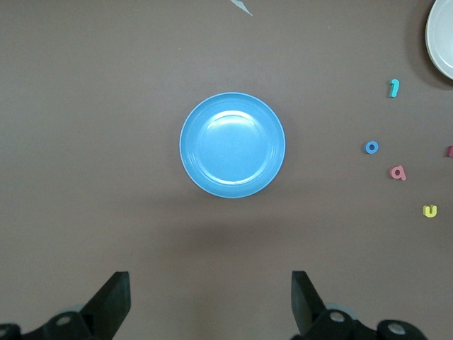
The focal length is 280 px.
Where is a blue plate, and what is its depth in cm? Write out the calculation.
Location: (231, 141)
Endpoints: (180, 145), (284, 145)
Apparent size = 284 - 180 = 104 px
Physical size ≈ 19.7 cm
Distance from the camera = focal length * physical size / apparent size = 280 * 19.7 / 104 = 53.0 cm
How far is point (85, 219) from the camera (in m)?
0.56
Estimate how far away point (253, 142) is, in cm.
52.9
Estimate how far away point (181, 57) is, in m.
0.51
